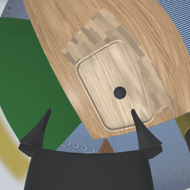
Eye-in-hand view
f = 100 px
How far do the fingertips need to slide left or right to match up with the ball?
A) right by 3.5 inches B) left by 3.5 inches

A)

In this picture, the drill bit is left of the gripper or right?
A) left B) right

B)

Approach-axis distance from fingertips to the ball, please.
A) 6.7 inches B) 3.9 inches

A)

